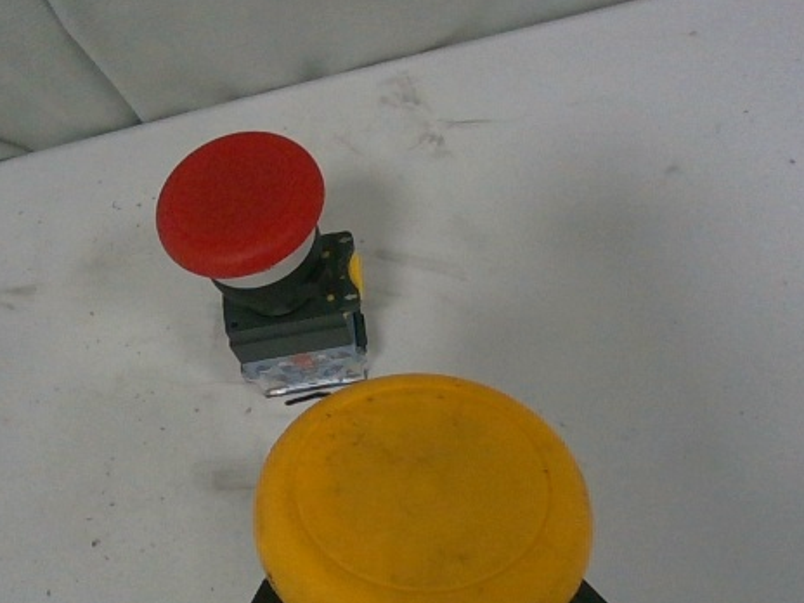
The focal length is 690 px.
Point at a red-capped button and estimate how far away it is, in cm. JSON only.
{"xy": [243, 198], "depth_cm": 15.0}
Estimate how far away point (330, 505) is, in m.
0.073
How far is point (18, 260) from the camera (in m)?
0.257
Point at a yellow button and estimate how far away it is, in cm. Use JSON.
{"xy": [423, 513], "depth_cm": 7.1}
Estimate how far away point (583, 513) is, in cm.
7.3
